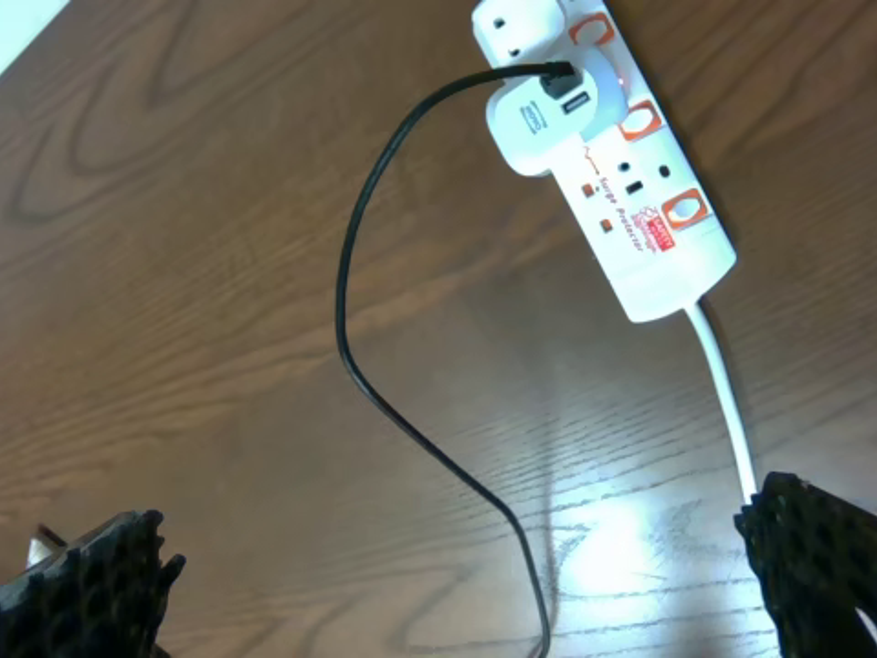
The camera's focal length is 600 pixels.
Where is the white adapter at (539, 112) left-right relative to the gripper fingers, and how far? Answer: About 5.3 cm to the right, I think.
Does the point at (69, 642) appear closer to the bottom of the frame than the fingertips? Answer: Yes.
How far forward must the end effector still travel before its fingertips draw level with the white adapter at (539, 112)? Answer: Roughly 25.0 cm ahead of the tips.
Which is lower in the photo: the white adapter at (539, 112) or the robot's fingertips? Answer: The robot's fingertips are lower in the photo.
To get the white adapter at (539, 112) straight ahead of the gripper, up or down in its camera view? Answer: Up, toward the white adapter at (539, 112).
